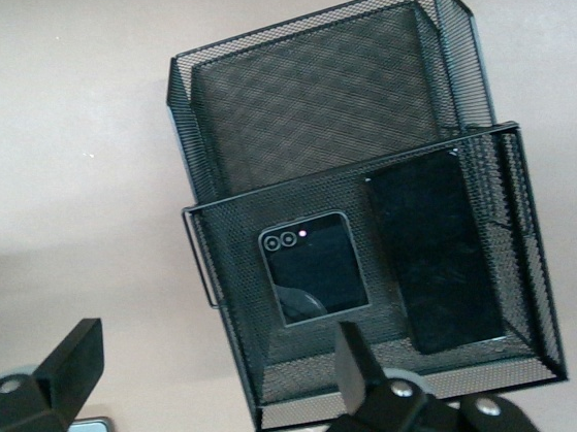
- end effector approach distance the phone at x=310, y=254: 15 cm
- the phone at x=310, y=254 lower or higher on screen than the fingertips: Higher
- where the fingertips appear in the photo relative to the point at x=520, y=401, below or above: Above
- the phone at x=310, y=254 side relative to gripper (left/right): Right
